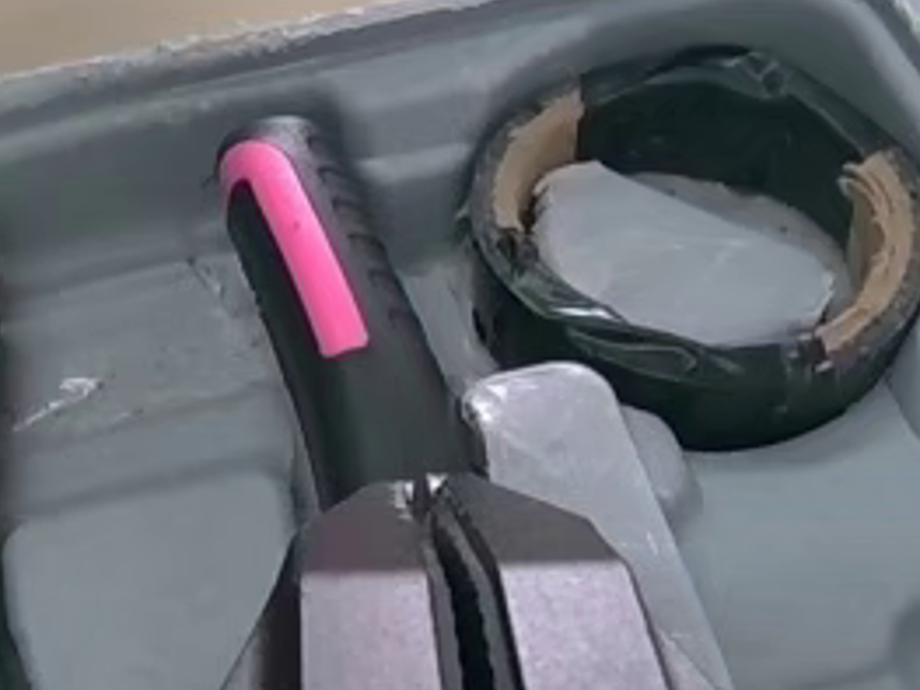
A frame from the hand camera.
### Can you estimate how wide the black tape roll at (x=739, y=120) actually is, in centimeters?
4.5 cm.

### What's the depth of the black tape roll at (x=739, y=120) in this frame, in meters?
0.146 m.

